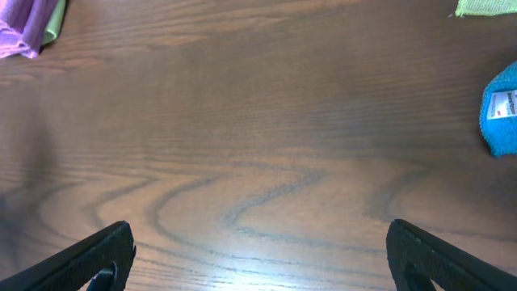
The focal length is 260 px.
### From the camera, how far is the blue cloth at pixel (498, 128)?
8.0 inches

### How far should you strafe to line up with the blue cloth?
7.4 inches to the right

